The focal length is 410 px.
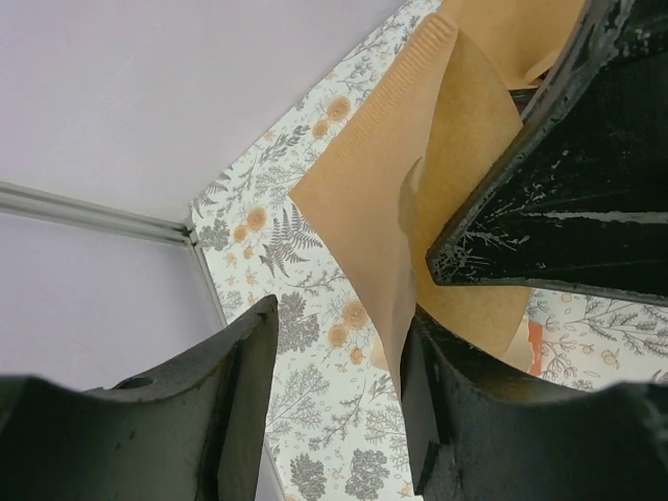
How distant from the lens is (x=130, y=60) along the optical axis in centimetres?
49.2

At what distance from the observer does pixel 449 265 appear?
0.428ft

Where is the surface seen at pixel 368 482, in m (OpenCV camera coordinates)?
(0.036, 0.286, 0.503)

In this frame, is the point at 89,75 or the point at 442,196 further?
the point at 89,75

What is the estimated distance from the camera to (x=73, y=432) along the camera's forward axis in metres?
0.040

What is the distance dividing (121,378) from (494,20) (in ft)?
1.929

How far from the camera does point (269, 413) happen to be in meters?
0.595

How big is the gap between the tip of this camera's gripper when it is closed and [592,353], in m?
0.368

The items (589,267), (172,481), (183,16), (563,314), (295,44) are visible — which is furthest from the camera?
(295,44)

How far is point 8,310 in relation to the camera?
48.4cm

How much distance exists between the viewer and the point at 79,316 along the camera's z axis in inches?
21.60

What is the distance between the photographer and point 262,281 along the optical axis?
2.099 ft

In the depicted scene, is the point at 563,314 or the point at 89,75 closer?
the point at 563,314

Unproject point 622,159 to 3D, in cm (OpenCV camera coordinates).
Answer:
(6.3, -2.1, 9.1)

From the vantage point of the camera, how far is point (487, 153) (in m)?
0.112

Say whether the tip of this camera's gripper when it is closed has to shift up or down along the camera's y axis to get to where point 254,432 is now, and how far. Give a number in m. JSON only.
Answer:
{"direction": "down", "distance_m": 0.028}

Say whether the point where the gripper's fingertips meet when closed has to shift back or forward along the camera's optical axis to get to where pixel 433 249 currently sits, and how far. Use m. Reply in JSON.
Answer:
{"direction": "back", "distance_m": 0.019}

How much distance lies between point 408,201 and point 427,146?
0.052 feet

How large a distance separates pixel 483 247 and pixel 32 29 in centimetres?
52.5

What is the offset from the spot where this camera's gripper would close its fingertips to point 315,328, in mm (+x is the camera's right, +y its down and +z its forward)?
(-32, 88, 427)

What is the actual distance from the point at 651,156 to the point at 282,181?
590mm

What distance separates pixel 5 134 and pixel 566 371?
2.296 feet

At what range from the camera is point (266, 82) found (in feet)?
1.984

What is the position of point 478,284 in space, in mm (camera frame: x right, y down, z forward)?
(44, 10, 130)

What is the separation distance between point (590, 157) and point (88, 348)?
60.5cm

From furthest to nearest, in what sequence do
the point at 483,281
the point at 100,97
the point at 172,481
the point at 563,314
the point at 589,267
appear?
1. the point at 100,97
2. the point at 563,314
3. the point at 483,281
4. the point at 589,267
5. the point at 172,481

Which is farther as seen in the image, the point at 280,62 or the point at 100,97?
the point at 280,62
